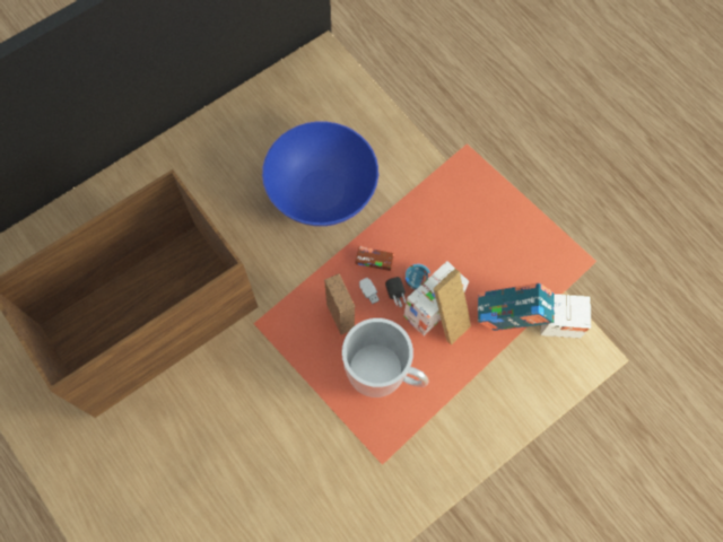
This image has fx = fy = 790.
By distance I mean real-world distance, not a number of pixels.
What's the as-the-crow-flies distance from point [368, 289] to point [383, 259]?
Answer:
5.0 centimetres
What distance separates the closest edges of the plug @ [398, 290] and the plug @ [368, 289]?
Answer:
1.4 centimetres
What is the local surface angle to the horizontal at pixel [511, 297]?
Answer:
38°
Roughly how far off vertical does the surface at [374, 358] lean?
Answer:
90°
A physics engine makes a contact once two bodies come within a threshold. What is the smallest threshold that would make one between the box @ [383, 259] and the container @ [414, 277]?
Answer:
2.2 centimetres
